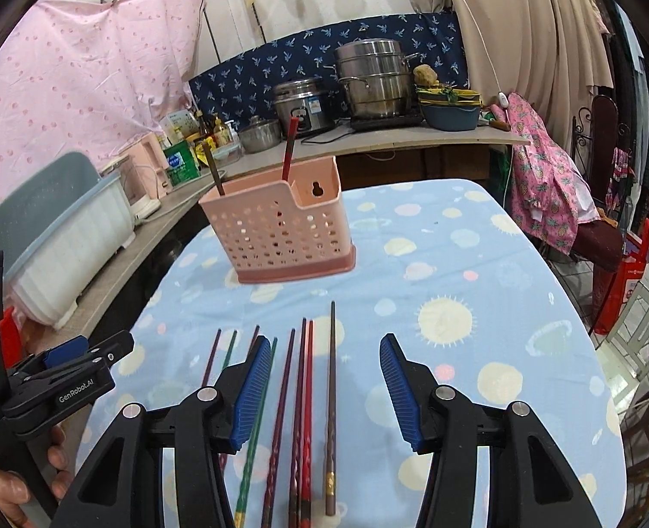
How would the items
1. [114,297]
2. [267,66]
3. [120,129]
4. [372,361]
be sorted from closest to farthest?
1. [372,361]
2. [114,297]
3. [120,129]
4. [267,66]

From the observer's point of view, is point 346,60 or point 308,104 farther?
point 308,104

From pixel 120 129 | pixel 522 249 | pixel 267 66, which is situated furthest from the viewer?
pixel 267 66

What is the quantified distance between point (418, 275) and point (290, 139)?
221mm

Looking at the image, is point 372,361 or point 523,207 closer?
point 372,361

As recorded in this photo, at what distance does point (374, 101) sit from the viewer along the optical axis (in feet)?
2.77

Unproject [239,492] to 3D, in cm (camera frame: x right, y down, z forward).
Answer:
(-7.7, 20.3, 16.4)

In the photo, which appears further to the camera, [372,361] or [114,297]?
[114,297]

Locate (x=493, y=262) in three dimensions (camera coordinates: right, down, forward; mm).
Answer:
(225, -5, 306)

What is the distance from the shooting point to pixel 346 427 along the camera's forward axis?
8.00 inches

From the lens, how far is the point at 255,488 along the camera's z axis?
0.17 metres

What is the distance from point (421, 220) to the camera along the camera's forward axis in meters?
0.42

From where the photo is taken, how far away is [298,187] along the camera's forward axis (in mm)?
359

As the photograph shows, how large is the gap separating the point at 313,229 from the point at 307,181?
0.07 m

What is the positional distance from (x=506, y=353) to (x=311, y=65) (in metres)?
1.36

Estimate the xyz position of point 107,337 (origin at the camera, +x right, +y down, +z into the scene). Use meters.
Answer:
(-0.676, 0.218, 0.604)

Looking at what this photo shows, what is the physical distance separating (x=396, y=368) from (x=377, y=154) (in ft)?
2.88

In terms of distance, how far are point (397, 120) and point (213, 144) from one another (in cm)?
83.6

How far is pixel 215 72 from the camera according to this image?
1.07 meters

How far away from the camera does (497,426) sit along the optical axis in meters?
0.06

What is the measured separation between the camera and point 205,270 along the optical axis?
469 millimetres

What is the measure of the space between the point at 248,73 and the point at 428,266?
1350 millimetres

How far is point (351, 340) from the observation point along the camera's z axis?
0.908 ft
